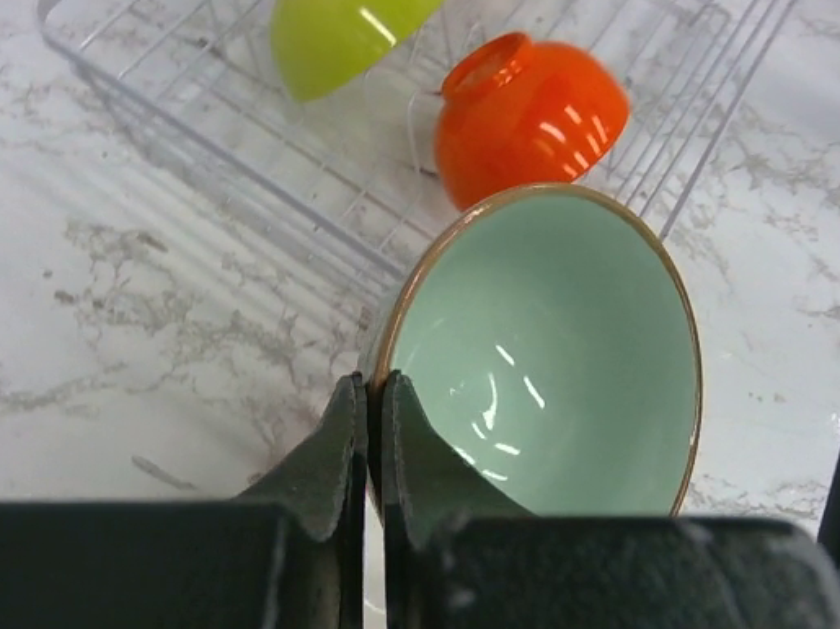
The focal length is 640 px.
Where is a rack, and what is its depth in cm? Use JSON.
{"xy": [159, 18], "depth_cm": 43.8}
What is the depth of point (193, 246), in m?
0.386
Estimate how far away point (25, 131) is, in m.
0.396
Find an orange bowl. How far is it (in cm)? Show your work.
Pixel: (532, 113)
Opposite edges: (436, 134), (621, 87)
Size in the image = sqrt((621 - 436)^2 + (134 - 87)^2) = 191 px
Actual size ≈ 9.9 cm
Depth = focal length * actual size / size in the image = 640 * 9.9 / 191 = 33.2 cm
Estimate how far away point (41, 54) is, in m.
0.416
